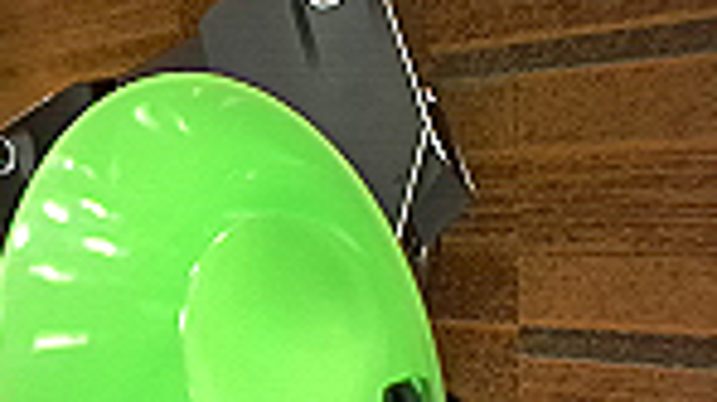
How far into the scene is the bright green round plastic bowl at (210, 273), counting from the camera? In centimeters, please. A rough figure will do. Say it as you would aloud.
eighteen centimetres
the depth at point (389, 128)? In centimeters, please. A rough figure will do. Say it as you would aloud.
forty-eight centimetres
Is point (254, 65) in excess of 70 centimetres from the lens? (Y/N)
N
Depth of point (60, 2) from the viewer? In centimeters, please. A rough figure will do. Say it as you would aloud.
one hundred two centimetres
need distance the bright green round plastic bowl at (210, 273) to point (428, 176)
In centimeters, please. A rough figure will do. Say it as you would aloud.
thirty-four centimetres
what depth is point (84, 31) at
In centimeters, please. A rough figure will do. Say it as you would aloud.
ninety-nine centimetres
